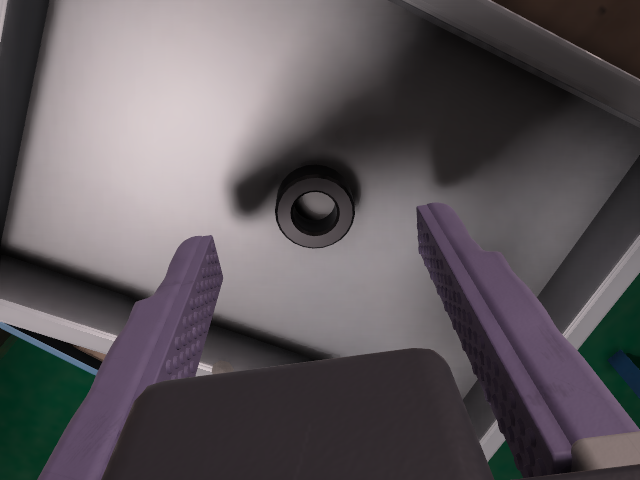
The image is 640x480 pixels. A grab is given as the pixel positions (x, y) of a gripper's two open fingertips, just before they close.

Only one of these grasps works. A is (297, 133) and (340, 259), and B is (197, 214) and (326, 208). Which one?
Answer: A

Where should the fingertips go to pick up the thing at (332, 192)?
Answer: [[249, 205], [378, 198]]

